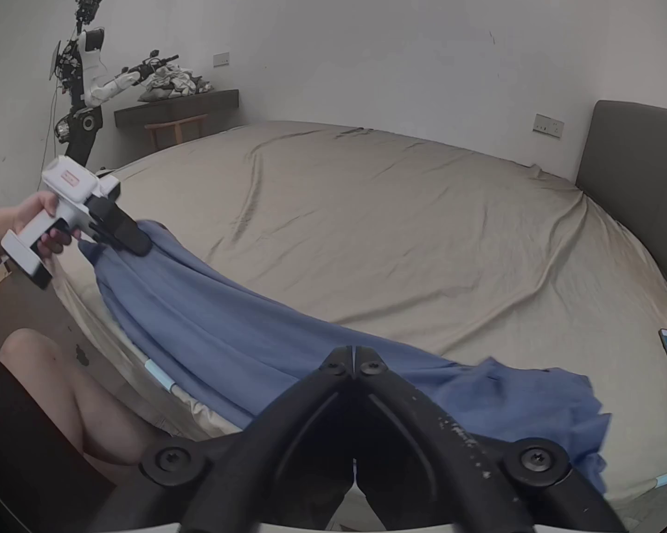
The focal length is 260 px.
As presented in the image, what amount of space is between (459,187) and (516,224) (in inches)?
9.41

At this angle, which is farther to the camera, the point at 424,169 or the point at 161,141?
the point at 161,141

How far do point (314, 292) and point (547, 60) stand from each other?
1.550 m

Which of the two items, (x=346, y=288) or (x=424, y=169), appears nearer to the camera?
(x=346, y=288)

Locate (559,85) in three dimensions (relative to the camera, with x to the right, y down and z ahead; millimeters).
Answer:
(1144, -892, 768)

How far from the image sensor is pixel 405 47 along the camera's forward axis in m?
1.013

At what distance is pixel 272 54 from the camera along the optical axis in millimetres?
1296

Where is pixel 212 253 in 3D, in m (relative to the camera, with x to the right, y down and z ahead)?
(-0.209, -0.018, 0.425)

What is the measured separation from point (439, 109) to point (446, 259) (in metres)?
1.147

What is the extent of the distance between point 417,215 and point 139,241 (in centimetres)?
53.8

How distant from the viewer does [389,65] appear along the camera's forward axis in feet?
3.635

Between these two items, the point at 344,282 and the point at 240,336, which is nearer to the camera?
the point at 240,336

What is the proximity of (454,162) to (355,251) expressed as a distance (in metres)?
0.795

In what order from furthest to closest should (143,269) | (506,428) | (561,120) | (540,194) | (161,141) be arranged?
(161,141) → (561,120) → (540,194) → (143,269) → (506,428)

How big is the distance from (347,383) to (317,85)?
1676mm

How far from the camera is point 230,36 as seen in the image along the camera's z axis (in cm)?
129.3

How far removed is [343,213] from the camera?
55.3 centimetres

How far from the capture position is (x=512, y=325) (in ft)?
1.017

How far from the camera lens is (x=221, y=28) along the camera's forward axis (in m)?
1.272

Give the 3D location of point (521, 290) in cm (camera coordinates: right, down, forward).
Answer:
(30.8, 4.9, 36.2)

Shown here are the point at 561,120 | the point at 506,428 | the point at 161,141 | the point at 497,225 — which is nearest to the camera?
the point at 506,428

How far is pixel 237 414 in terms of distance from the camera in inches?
8.34

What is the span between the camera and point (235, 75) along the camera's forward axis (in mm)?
1472
